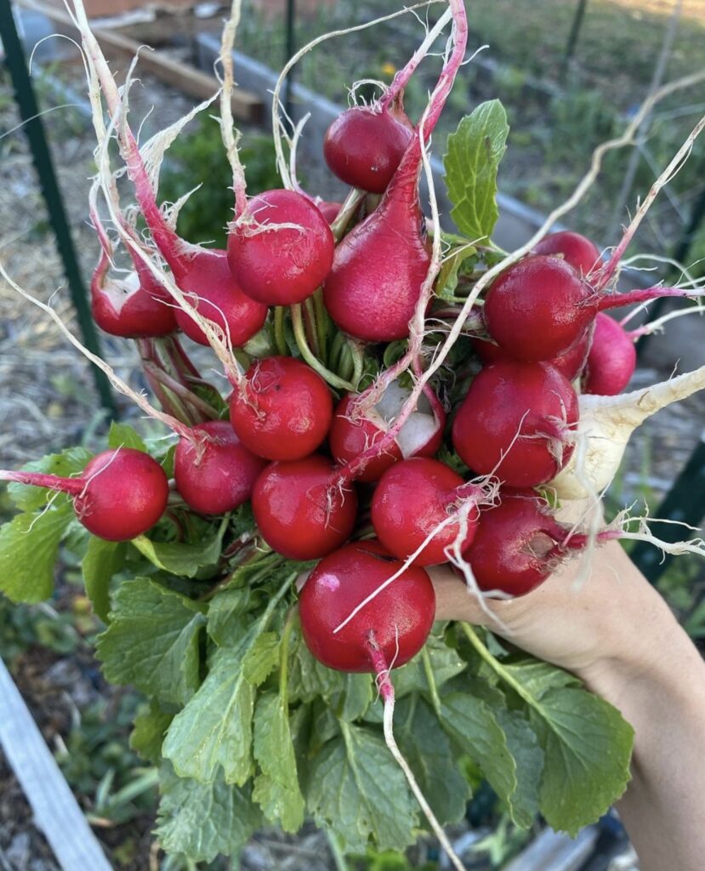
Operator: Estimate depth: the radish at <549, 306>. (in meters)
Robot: 0.274 meters
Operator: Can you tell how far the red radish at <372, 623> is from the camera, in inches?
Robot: 11.2 inches
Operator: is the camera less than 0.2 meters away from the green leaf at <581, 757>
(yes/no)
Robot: No
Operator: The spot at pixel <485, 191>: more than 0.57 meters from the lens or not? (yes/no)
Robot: No
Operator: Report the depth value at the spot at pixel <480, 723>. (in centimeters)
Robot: 34.8 centimeters
